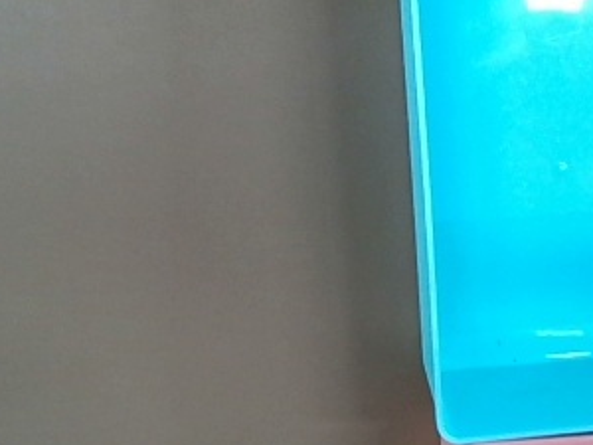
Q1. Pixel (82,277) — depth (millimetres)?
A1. Roughly 578 mm.

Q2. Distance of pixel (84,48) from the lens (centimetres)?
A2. It's 55.0 cm away.

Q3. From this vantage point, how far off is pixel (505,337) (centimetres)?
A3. 59.3 cm, roughly.

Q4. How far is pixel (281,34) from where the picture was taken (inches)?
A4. I'd say 21.7 in.

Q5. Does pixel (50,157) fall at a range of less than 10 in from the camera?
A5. No.

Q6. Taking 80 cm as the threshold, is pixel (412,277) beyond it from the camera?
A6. No.

